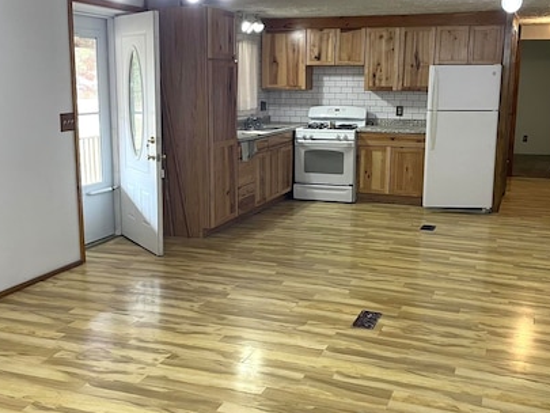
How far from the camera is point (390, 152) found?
302 inches

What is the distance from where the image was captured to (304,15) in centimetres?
761

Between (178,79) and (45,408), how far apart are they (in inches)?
142

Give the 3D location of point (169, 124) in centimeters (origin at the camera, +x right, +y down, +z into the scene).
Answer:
(-97, -75, 601)

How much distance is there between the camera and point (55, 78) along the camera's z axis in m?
4.70

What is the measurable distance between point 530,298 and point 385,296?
3.24 feet

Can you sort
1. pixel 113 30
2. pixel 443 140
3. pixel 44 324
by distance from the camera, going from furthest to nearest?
1. pixel 443 140
2. pixel 113 30
3. pixel 44 324

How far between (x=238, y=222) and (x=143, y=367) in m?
3.45

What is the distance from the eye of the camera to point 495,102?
22.7 ft

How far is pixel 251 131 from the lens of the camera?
23.9 feet

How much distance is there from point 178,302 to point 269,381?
130cm

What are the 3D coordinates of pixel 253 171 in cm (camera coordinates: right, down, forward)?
(-23, -36, 683)

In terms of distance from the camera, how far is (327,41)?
7864 millimetres

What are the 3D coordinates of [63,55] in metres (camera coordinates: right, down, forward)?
(-1.53, -1.10, 4.76)

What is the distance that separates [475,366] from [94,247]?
348cm

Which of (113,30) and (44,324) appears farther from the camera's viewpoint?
(113,30)

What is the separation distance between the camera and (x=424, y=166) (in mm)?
7371

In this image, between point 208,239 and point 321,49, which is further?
point 321,49

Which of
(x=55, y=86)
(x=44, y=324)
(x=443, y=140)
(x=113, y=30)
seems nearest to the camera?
(x=44, y=324)

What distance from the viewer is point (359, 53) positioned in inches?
305

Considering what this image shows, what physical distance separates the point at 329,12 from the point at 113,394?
5.36 metres

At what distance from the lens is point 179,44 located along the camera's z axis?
5.83 m

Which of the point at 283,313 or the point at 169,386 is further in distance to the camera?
the point at 283,313
